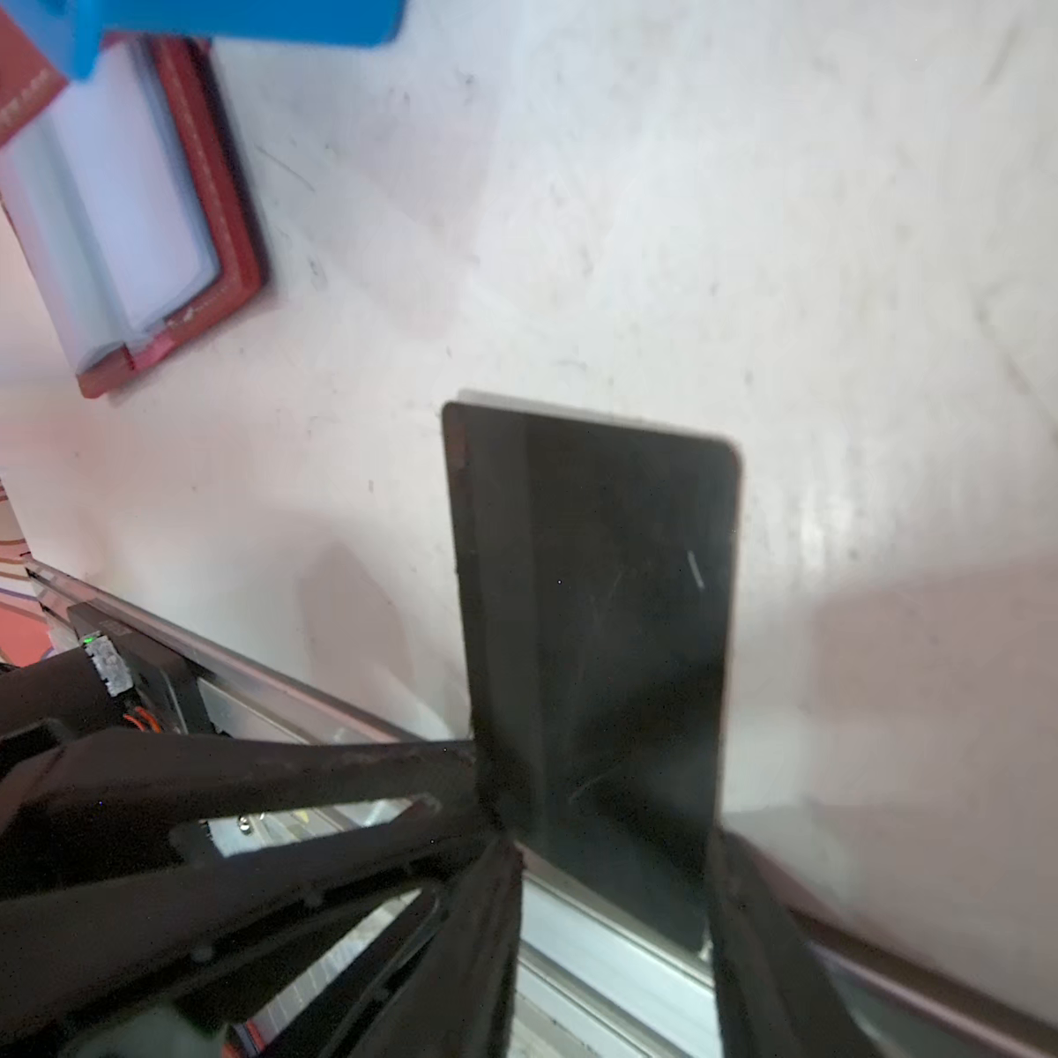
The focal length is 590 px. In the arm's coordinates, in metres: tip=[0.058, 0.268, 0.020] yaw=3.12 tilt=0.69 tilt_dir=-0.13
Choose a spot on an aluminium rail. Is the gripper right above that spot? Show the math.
Aluminium rail: pixel (309, 697)
Where the gripper would land: (641, 818)
Gap right in the image ≈ -0.124 m
Gap up in the image ≈ -0.036 m (measured in the arm's xy plane; from this camera angle, the point appears above the landing spot)
Image right, in the arm's axes = (cos(yaw), sin(yaw)) = (cos(3.12), sin(3.12)) = (-1.000, 0.022)
Image up, in the arm's axes = (-sin(yaw), cos(yaw)) = (-0.022, -1.000)
Move = gap right × image right + gap up × image up = -0.124 × (-1.000, 0.022) + (-0.036) × (-0.022, -1.000) = (0.125, 0.033) m
Target = tip + move = (0.058, 0.268) + (0.125, 0.033) = (0.183, 0.301) m
Length of the move = √(0.125² + 0.033²) = 0.129 m
Lined up (within 0.02 m)? 0.129 ≥ 0.02, so no
